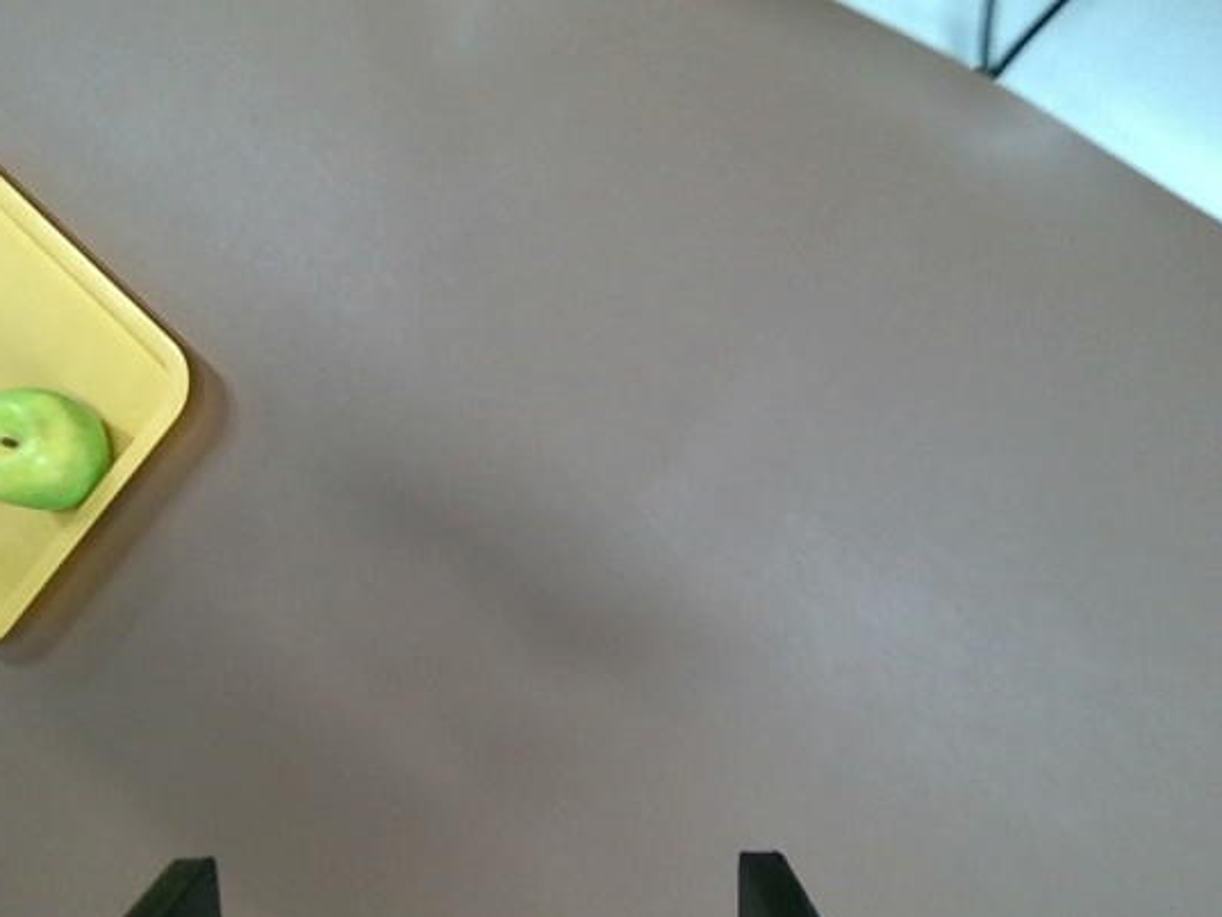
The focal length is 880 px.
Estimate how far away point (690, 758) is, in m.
0.520
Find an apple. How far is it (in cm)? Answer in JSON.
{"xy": [39, 453], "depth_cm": 55.4}
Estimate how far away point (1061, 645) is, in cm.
47.7
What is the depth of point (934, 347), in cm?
49.8
